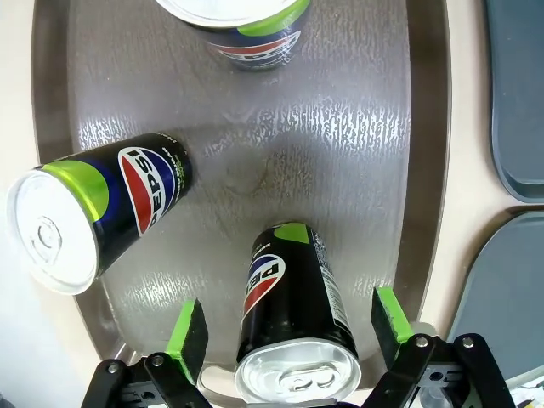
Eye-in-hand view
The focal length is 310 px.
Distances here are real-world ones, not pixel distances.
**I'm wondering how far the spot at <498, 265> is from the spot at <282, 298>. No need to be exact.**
roughly 9 inches

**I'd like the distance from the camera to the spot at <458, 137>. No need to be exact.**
8 inches from the camera.

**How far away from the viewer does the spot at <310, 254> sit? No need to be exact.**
That's 7 inches.

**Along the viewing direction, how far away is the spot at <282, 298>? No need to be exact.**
Maybe 5 inches.

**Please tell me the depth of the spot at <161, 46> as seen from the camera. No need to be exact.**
The spot at <161, 46> sits about 7 inches away.

